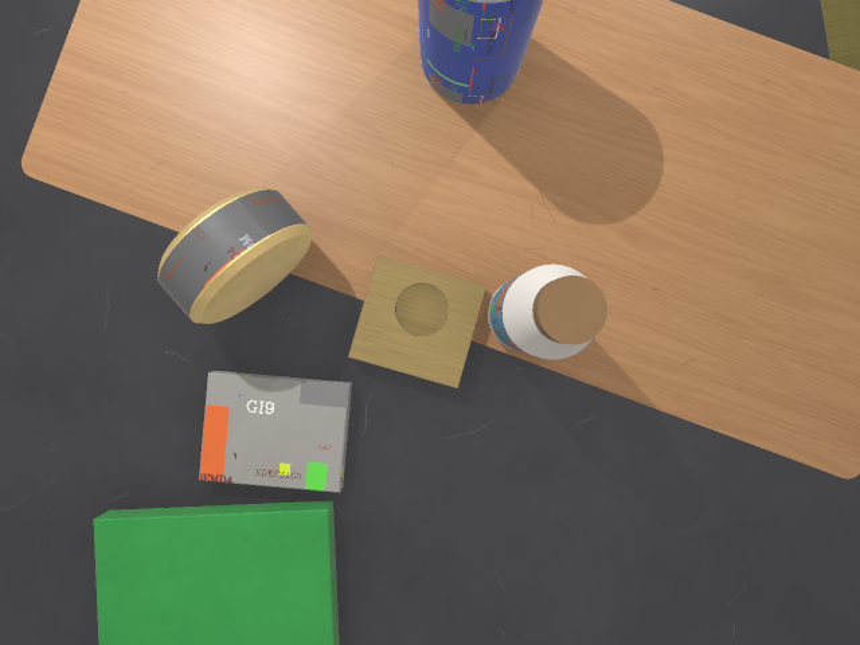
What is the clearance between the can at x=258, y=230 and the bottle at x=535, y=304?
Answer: 11.5 cm
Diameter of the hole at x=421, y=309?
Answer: 3.4 cm
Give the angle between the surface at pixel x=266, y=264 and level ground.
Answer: 90°
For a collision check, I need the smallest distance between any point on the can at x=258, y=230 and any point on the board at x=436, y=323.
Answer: 4.1 cm
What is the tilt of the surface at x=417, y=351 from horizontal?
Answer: 0°
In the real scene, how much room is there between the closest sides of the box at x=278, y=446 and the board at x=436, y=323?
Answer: 1.7 cm
